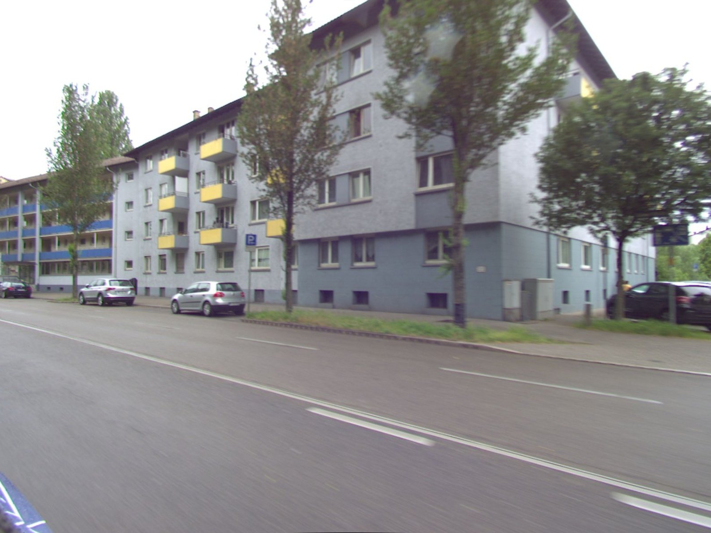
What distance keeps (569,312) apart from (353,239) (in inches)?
407

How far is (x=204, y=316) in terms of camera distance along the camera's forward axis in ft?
61.1

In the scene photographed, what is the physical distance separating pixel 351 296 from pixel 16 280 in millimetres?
52182

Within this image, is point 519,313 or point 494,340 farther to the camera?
point 519,313

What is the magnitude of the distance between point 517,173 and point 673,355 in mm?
8479

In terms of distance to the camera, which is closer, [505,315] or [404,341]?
[404,341]

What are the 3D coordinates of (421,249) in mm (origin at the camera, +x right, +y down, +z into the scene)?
(2547, -621, 17174)

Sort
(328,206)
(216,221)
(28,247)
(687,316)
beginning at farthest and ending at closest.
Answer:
(28,247), (216,221), (328,206), (687,316)

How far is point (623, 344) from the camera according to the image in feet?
35.1

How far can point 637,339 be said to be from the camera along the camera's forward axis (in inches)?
456

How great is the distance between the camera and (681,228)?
480 inches

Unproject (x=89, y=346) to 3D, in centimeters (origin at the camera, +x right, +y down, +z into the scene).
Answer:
(-645, 188, 1069)

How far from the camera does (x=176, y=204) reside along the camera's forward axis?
3087 centimetres

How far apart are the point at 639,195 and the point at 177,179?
2948 cm

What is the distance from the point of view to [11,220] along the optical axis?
51.0 m

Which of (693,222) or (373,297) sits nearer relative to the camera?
(693,222)

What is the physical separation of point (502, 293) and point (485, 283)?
715 mm

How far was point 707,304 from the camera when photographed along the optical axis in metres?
13.3

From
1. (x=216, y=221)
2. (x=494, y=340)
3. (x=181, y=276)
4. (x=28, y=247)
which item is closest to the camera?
(x=494, y=340)

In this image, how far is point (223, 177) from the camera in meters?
28.7

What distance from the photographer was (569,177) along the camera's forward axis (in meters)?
13.6

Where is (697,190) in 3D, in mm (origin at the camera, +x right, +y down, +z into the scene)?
(9058, -1961, 11819)

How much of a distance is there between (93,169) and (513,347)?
31452 mm
